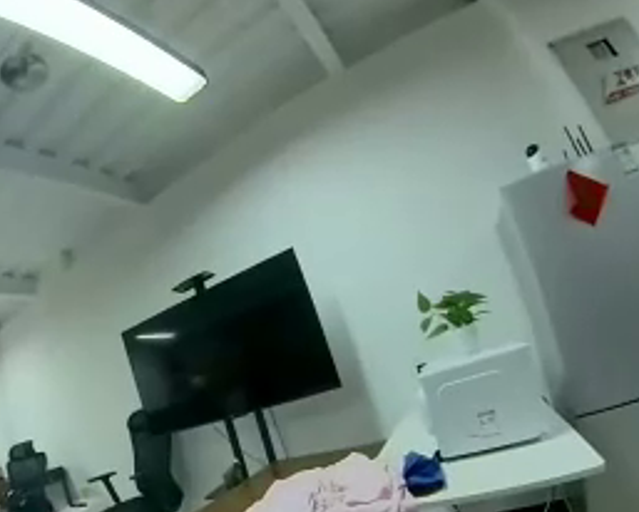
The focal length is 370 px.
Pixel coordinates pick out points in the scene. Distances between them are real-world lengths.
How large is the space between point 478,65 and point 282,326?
1.706 m

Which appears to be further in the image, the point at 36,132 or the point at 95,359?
the point at 95,359

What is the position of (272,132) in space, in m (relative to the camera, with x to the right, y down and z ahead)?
(-0.274, -0.778, 2.405)

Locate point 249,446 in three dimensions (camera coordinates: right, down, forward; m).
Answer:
(-0.380, 1.108, 1.987)

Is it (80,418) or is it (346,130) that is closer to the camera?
(346,130)

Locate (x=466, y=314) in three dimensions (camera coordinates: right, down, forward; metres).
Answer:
(0.450, 0.161, 1.150)

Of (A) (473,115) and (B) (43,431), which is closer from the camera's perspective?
(A) (473,115)

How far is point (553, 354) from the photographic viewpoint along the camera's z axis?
1311mm

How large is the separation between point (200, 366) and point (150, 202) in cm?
149.4

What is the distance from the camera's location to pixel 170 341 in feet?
6.291

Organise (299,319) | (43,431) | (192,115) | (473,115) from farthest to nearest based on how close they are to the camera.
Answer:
(43,431), (192,115), (473,115), (299,319)

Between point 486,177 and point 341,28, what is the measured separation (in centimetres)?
116.7

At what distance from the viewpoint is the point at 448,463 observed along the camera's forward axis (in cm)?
89.2

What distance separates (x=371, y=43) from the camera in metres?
2.266

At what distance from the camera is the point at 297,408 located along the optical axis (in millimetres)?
2014

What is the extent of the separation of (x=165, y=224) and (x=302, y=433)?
5.737 ft

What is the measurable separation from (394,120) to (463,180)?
49.6 centimetres

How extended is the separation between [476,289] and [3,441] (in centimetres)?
521.8

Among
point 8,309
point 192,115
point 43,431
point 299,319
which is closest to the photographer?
point 299,319

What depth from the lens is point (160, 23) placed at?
5.533 feet

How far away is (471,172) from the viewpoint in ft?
6.363

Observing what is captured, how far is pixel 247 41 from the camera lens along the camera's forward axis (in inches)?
79.28

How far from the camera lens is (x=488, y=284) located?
1.825 metres
